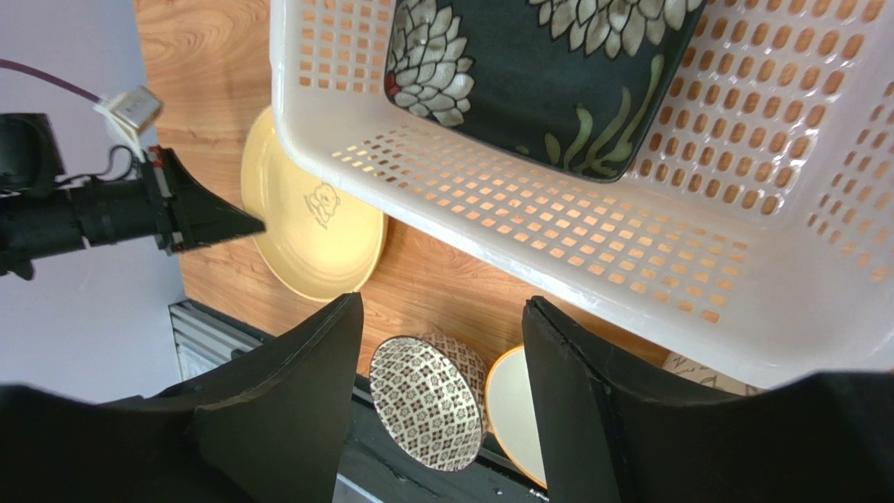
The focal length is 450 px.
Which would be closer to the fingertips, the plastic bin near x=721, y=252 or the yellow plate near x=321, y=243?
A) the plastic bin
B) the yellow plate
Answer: A
